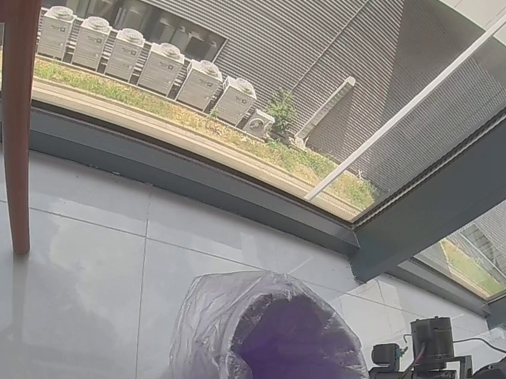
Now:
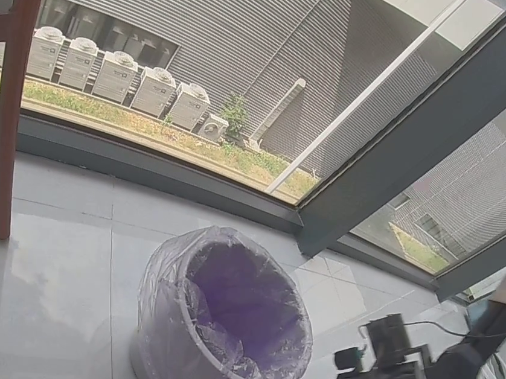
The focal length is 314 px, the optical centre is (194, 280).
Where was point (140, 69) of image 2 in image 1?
[186, 61]
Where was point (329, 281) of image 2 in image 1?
[382, 309]
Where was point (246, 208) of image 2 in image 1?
[298, 225]
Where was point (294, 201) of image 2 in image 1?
[348, 216]
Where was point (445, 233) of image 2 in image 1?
[498, 253]
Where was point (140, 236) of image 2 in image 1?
[178, 257]
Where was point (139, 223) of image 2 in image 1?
[177, 241]
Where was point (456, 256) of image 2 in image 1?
out of view
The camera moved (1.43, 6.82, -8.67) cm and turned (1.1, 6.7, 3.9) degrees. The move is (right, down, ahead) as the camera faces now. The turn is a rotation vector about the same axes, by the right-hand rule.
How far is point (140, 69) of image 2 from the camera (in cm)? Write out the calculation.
Match in image 1: (186, 61)
Lens distortion: too large to triangulate
Estimated depth ≈ 58.5 cm
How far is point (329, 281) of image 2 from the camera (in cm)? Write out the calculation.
Match in image 1: (382, 309)
Lens distortion: too large to triangulate
Estimated depth ≈ 102.4 cm
